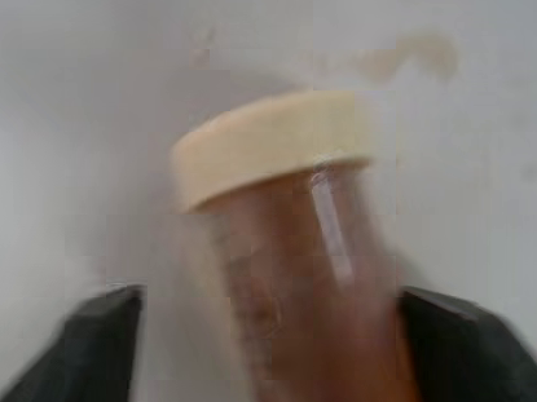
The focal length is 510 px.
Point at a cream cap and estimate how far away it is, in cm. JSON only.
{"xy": [265, 140], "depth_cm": 8.4}
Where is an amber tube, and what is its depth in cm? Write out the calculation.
Position in the image: (309, 282)
Edges: (246, 357), (400, 326)
Span in pixels = sqrt((400 - 246)^2 + (357 - 326)^2) = 157 px
Actual span: about 2.9 cm
Distance from the camera = focal length * actual span / span in pixels = 510 * 2.9 / 157 = 9.4 cm
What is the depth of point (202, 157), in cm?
8.9
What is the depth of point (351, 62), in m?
0.115
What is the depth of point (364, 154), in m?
0.091
